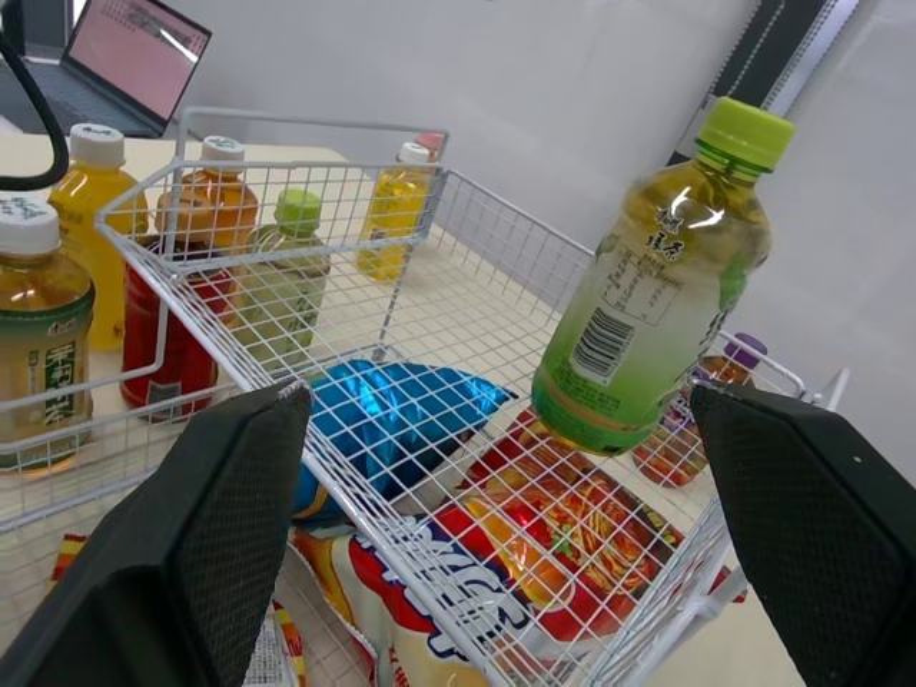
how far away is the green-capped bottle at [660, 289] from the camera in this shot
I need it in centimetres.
20.9 cm.

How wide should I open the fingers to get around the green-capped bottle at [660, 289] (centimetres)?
5.6 cm.

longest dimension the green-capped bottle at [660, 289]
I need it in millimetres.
153 mm.

